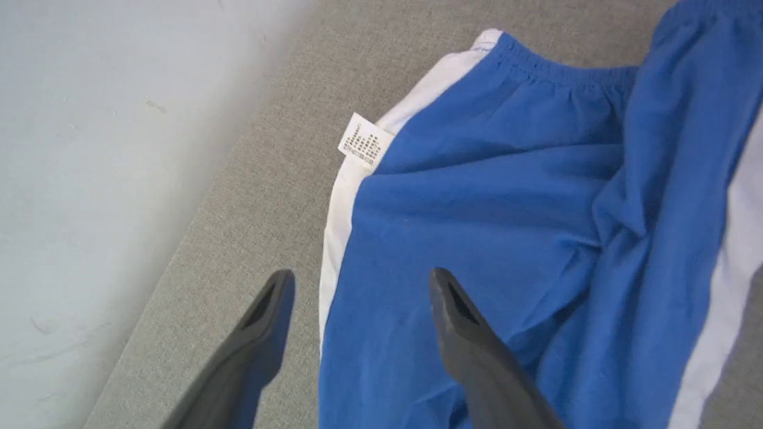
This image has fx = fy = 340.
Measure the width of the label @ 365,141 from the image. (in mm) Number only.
23

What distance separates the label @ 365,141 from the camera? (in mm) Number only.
213

